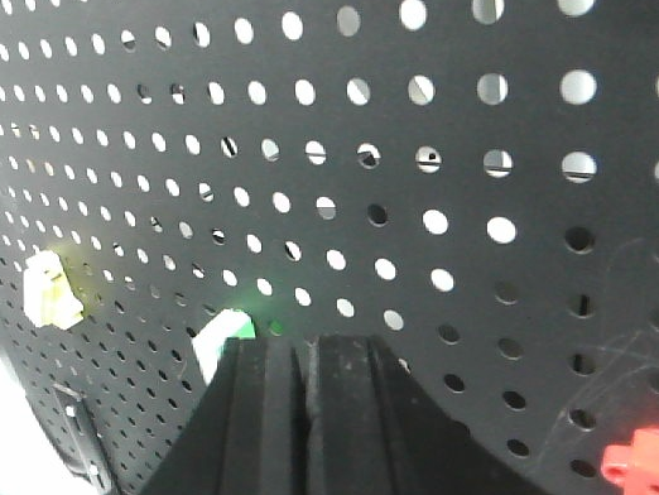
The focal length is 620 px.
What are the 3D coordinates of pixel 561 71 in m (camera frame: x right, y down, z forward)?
(0.043, -0.033, 0.117)

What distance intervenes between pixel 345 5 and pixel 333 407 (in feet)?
0.290

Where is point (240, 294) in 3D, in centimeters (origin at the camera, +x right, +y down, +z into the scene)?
(-3.0, 1.6, 20.7)

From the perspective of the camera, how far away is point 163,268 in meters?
0.226

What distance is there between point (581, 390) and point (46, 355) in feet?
0.963

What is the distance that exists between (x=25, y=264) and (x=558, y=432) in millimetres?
254

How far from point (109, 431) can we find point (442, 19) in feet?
0.983

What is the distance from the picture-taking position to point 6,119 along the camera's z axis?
0.794 feet

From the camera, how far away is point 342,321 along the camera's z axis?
0.184 meters

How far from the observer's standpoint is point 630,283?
0.131 meters

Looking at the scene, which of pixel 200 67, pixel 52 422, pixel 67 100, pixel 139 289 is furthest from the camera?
pixel 52 422

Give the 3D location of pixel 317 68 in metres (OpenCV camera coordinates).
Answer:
(-0.003, -0.042, 0.145)

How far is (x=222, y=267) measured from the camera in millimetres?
205

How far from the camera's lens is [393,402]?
8.7cm

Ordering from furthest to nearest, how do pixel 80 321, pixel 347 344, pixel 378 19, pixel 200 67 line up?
1. pixel 80 321
2. pixel 200 67
3. pixel 378 19
4. pixel 347 344

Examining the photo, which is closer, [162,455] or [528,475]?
[528,475]

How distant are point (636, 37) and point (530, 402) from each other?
3.59 inches

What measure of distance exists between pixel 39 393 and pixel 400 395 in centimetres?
35.9

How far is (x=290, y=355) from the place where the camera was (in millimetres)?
105

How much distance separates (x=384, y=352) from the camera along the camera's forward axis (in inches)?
3.93

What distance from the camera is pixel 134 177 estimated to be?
20.9cm

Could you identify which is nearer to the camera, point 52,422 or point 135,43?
point 135,43

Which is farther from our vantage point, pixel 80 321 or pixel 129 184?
pixel 80 321
